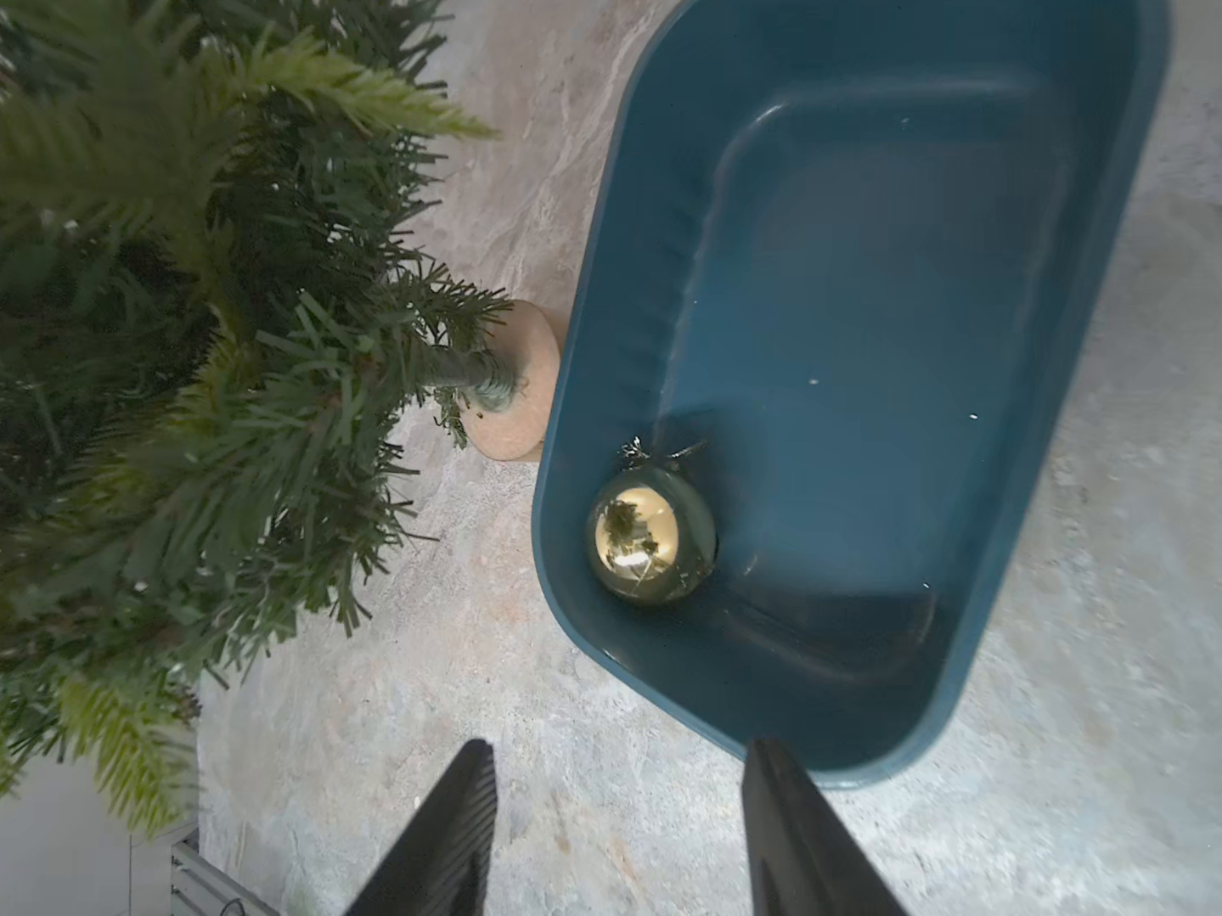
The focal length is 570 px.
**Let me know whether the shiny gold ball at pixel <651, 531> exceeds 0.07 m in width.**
nope

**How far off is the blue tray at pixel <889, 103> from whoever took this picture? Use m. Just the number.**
0.23

